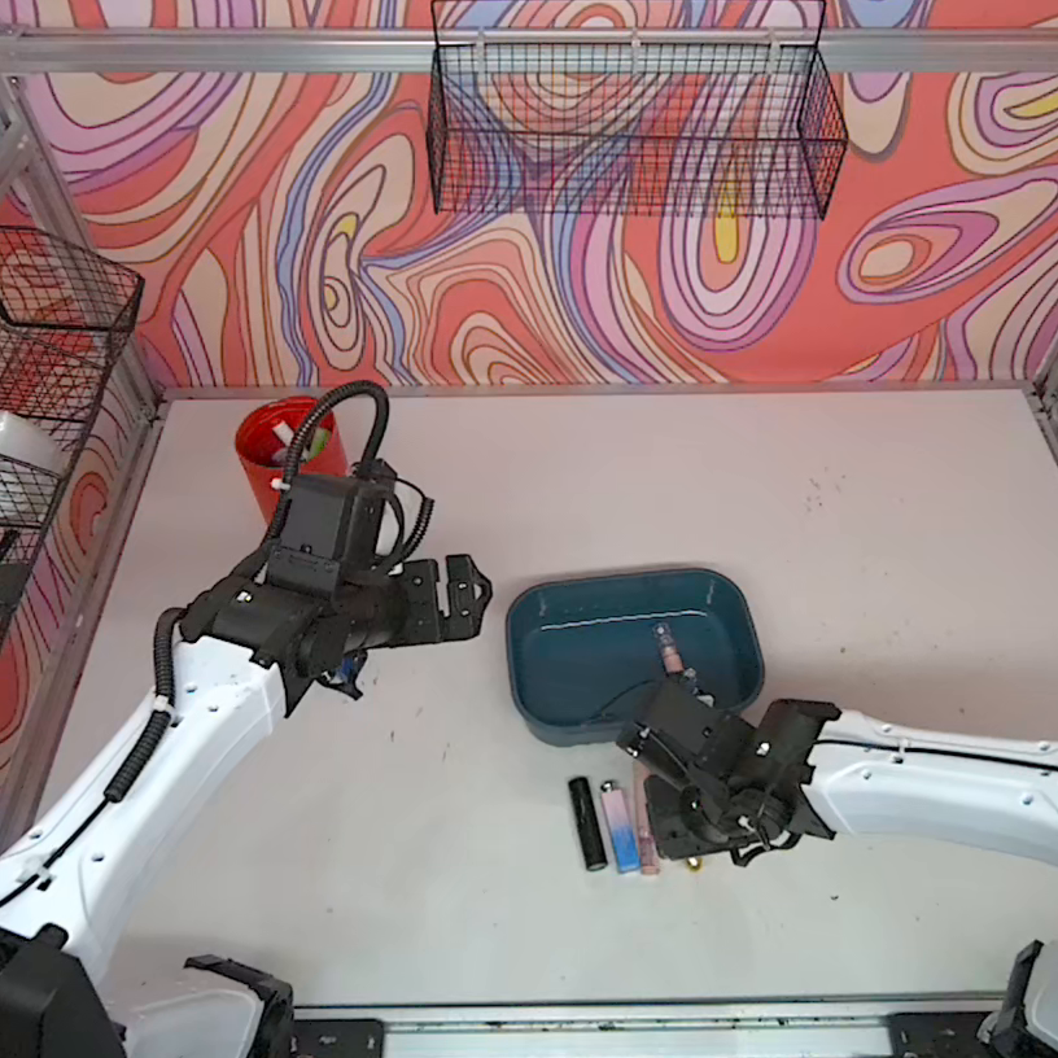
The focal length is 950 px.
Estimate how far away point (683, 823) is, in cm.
76.1
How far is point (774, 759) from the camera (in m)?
0.618
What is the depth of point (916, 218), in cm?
108.0
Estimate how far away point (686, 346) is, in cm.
122.9
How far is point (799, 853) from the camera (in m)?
0.862
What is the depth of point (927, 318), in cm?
119.3
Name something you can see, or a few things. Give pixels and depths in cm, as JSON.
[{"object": "black lipstick tube", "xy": [590, 834], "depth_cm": 85.8}]
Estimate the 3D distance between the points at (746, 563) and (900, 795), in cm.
52.5
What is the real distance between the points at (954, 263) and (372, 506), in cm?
82.1
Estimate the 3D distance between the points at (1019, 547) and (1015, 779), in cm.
64.5
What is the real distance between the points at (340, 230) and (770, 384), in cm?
57.8
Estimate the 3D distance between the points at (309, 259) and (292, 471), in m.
0.563
